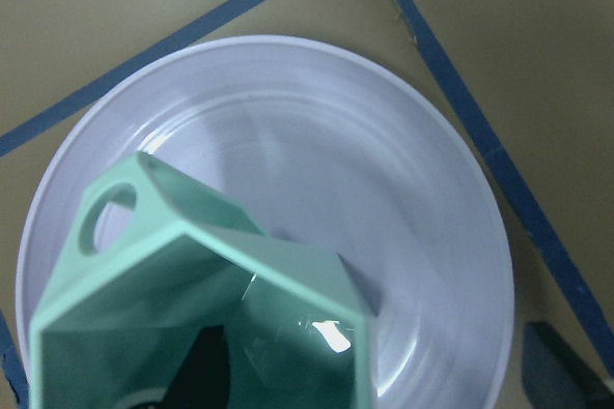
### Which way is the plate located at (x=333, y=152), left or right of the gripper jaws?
Left

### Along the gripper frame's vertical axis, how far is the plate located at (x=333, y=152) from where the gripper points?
Up 2.2 inches

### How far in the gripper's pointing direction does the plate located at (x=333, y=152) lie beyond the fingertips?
Approximately 2.0 inches

